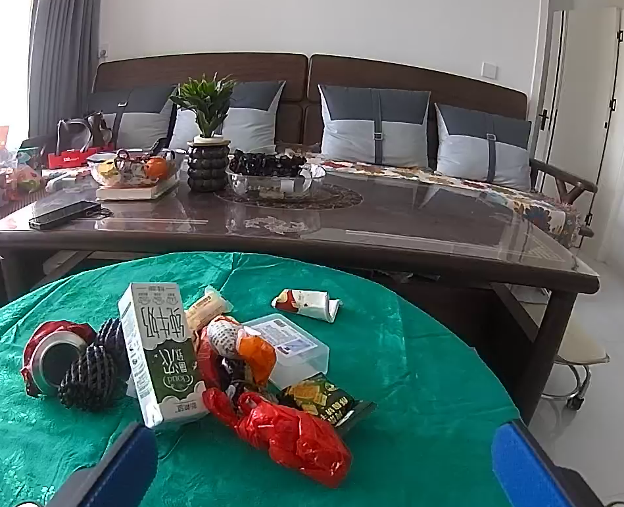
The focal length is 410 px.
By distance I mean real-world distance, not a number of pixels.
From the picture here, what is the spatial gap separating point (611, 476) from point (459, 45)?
2.228 m

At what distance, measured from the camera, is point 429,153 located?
6.848 ft

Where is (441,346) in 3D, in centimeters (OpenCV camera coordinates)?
(15.6, 10.8, 46.0)

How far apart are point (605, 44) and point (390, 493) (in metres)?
3.472

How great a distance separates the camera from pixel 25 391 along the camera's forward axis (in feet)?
1.028

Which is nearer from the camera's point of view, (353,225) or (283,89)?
(353,225)

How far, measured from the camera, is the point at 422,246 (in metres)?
0.704

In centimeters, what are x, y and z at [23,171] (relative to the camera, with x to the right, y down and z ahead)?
(-110.4, -36.5, 125.4)

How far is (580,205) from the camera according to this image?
8.657 ft

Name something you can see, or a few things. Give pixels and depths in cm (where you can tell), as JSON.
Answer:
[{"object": "green snack wrapper", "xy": [324, 398], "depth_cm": 33.5}, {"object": "red bag", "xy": [298, 438], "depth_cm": 26.0}, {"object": "clear plastic box", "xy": [291, 346]}]

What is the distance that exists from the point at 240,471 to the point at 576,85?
11.725 ft

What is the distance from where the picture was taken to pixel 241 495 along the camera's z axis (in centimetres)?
24.8

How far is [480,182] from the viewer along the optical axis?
77.46 inches

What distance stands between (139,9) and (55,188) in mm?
1520

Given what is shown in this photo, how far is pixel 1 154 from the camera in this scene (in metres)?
1.129

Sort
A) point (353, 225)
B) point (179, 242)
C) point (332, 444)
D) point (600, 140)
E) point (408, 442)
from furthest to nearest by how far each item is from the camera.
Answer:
point (600, 140) → point (353, 225) → point (179, 242) → point (408, 442) → point (332, 444)

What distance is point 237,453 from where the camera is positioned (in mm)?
285

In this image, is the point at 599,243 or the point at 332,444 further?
the point at 599,243
